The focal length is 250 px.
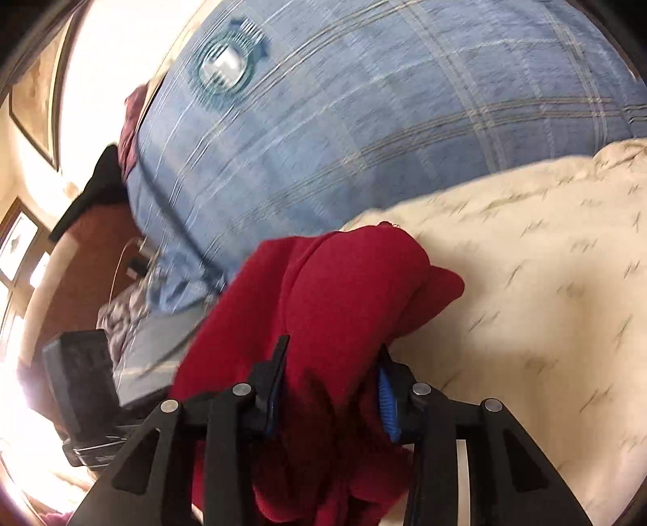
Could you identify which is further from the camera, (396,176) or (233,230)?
(233,230)

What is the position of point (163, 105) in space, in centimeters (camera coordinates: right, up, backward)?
(-30.5, 31.7, -30.1)

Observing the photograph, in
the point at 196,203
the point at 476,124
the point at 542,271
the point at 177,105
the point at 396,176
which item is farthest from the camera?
the point at 196,203

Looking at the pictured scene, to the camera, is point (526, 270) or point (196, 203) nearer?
point (526, 270)

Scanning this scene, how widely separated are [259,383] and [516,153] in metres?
0.296

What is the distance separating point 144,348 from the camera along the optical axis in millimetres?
440

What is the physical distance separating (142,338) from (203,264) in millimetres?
246

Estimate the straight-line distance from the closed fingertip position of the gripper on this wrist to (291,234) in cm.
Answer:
26.2

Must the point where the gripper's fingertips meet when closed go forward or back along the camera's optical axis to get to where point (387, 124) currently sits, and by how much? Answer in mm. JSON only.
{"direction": "forward", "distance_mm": 92}

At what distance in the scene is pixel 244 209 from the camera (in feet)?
1.202

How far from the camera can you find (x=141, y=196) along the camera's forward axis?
1.532ft

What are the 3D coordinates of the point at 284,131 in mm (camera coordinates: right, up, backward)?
(-55, 183, -272)

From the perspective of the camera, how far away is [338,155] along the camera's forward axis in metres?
0.265

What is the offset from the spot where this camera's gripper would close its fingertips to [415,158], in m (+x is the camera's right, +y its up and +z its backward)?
(0.092, 0.163, -0.104)

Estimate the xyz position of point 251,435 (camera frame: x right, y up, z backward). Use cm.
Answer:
(-2.7, -5.5, -7.1)

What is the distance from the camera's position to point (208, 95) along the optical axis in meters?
0.266

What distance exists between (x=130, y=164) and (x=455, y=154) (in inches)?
27.10

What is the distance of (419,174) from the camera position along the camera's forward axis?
24.4 centimetres

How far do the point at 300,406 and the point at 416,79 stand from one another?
282mm

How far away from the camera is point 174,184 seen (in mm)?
409

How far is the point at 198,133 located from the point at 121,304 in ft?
1.672

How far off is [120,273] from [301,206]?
0.613 m

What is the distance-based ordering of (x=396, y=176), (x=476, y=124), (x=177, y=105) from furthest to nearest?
(x=177, y=105) > (x=396, y=176) > (x=476, y=124)

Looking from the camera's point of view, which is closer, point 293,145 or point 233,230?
point 293,145

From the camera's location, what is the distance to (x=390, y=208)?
11.19 inches

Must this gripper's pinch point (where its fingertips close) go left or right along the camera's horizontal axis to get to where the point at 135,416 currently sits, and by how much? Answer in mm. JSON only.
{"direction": "left", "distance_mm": 175}

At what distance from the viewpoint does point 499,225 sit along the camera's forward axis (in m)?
0.188
